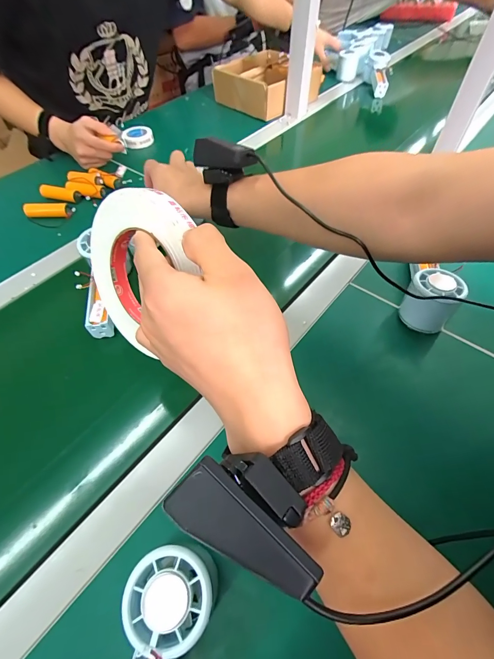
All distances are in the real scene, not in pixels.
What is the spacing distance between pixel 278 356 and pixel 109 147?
0.62 metres

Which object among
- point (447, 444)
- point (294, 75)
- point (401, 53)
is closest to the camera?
point (447, 444)

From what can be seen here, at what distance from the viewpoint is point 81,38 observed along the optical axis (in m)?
0.61

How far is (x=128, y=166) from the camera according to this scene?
2.164 ft

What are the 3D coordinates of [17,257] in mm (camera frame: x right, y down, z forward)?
(-389, -123, 543)

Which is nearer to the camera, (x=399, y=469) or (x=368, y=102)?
(x=399, y=469)

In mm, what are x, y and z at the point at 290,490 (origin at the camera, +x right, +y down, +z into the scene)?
(20, 75, 149)

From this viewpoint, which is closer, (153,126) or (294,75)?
(294,75)

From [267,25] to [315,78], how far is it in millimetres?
292

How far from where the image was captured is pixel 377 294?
432 millimetres

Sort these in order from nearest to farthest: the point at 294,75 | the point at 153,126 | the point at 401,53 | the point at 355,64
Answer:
the point at 294,75 → the point at 153,126 → the point at 355,64 → the point at 401,53

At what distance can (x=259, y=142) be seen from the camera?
71.5cm

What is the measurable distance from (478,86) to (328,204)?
488 mm

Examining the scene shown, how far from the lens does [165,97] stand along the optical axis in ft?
4.43

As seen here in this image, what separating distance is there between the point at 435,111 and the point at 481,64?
1.41 meters

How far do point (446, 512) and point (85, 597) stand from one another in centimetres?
30.4

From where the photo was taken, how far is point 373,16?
1.33 metres

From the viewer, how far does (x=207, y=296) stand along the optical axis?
0.544ft

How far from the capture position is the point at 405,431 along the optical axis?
0.34 metres

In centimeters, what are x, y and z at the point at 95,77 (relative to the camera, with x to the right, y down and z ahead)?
(-32.0, -53.4, 67.9)

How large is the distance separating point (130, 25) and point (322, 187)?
88.8cm

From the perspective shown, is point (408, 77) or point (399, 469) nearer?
point (399, 469)

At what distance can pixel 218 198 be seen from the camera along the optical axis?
0.36m
